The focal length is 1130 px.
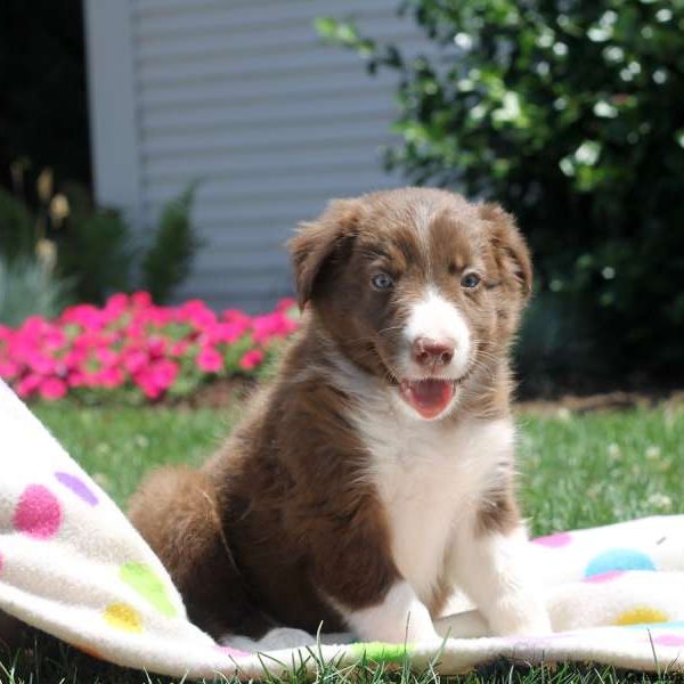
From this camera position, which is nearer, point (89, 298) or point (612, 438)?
point (612, 438)

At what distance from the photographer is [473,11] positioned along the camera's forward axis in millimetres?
8117

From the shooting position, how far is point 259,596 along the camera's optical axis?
328 cm

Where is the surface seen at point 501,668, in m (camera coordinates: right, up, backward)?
(0.38, -0.78, -2.70)

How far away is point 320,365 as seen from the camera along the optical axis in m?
3.16

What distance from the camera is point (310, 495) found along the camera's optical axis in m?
2.99

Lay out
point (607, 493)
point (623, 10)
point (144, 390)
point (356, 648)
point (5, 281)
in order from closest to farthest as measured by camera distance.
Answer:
point (356, 648) < point (607, 493) < point (623, 10) < point (144, 390) < point (5, 281)

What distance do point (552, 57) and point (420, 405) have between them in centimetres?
538

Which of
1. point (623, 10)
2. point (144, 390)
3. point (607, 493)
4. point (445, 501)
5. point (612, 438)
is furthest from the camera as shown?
point (144, 390)

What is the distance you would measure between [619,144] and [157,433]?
354 cm

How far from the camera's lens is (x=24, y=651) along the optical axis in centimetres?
295

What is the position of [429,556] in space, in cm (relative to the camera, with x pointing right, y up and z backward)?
(24, -59, -312)

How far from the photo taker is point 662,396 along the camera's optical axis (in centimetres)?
763

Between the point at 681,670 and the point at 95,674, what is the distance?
1.42 m

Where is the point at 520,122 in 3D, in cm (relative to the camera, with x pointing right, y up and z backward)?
(117, 144, -742)

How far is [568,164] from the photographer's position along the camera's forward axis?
23.9 feet

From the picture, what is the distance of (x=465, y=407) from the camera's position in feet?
10.3

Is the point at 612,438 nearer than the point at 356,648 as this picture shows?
No

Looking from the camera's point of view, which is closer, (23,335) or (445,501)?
(445,501)

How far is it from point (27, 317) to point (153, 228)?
7.90ft

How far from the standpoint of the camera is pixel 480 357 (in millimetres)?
3090

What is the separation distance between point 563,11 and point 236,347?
3418 millimetres

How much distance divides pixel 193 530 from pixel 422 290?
991 mm
